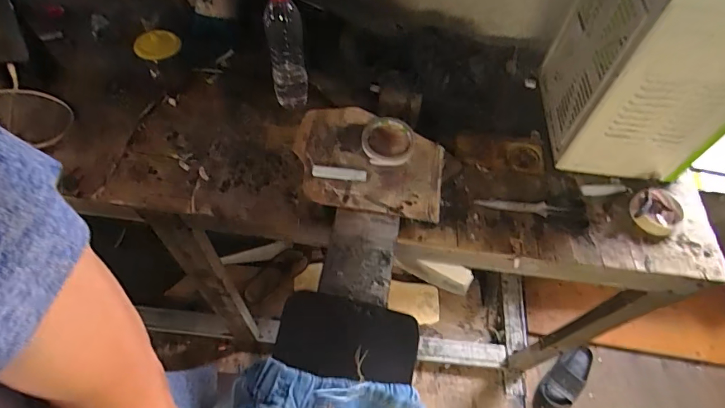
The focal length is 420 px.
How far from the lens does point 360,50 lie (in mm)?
777

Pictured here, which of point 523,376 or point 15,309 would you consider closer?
point 15,309

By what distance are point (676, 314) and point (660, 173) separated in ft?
3.498

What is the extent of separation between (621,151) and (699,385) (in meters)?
1.199

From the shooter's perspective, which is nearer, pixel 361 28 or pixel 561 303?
pixel 361 28

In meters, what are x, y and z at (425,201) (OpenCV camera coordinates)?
(0.097, -0.004, 0.634)

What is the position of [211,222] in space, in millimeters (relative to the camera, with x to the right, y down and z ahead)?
(-248, 31, 693)

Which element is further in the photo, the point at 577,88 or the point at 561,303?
the point at 561,303

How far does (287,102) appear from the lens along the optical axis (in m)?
0.779

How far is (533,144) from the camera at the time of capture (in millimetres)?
772

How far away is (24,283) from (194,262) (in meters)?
0.675

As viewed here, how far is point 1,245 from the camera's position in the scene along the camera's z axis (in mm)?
190

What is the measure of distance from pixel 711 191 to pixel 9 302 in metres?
1.910

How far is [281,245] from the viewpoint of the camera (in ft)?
4.757

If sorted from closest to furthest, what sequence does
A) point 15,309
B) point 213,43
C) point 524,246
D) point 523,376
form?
1. point 15,309
2. point 524,246
3. point 213,43
4. point 523,376

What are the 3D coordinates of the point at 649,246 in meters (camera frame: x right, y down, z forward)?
(0.481, 0.072, 0.684)

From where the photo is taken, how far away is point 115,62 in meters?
0.863

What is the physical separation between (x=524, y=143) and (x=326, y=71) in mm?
395

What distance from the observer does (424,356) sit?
1.326 meters

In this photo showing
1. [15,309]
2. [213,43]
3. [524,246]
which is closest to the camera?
[15,309]

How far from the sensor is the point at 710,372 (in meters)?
1.391

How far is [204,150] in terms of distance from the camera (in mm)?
721

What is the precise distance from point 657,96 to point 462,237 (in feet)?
1.166
